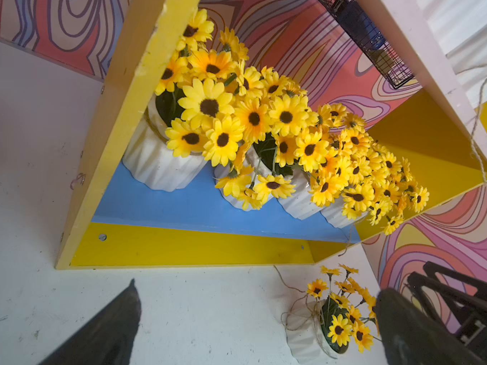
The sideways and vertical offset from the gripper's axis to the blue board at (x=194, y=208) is 8 cm to the left and 9 cm down.
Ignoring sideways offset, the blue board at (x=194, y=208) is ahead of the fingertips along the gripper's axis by 18 cm.
